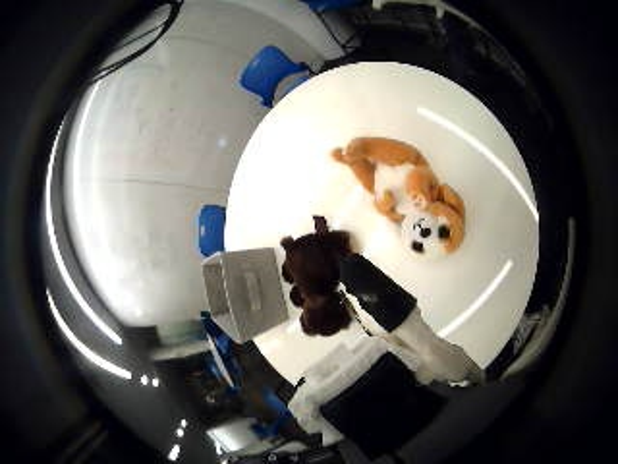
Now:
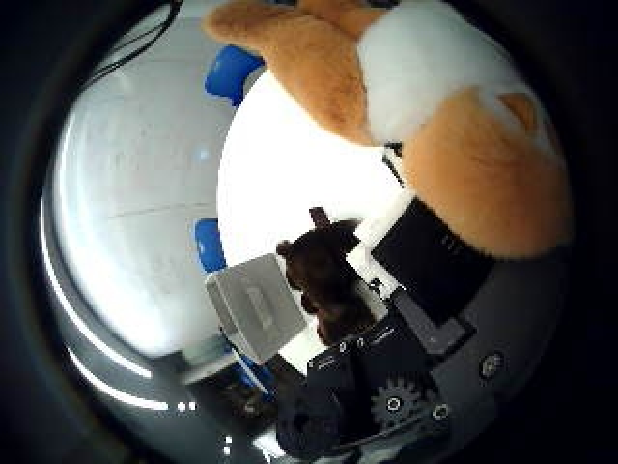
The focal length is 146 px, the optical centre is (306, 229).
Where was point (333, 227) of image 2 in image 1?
[331, 234]
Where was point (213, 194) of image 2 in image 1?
[227, 183]
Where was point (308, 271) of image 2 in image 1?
[303, 265]
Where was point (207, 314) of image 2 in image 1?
[189, 297]
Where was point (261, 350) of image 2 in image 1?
[245, 330]
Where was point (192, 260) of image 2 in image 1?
[189, 241]
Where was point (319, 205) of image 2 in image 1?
[322, 215]
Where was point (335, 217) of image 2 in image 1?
[333, 228]
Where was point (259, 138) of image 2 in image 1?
[284, 145]
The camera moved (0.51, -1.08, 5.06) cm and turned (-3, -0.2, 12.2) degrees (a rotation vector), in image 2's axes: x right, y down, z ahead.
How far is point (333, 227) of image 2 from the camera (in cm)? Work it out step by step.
In image 1: (331, 234)
Lens distortion: small
Corrected for the turn = (331, 234) rotated by (3, 0.2, -12.2) degrees = (331, 221)
Shift in y = 221 − 227 = -6 px, too small to triangulate
Depth by eye ≈ 21.6 cm
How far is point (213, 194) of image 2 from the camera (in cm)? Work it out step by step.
In image 1: (227, 183)
Lens distortion: too large to triangulate
Depth by eye ≈ 165.2 cm
